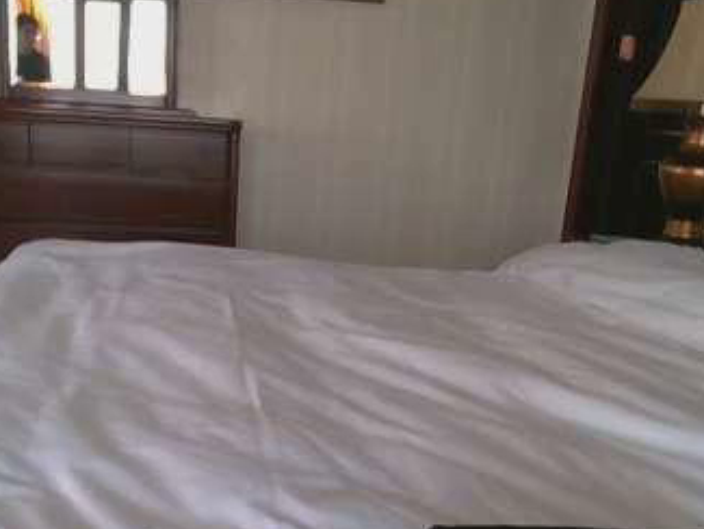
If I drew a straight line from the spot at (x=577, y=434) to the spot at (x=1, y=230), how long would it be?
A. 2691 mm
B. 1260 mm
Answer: A
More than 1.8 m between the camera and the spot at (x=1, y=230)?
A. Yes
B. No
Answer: A
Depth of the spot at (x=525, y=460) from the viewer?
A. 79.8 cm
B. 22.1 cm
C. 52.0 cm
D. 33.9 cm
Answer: A
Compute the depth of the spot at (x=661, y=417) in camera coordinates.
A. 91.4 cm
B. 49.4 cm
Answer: A
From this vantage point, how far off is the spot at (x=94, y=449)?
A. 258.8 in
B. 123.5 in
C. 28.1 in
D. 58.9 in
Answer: C
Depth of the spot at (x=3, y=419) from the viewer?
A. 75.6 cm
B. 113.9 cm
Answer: A
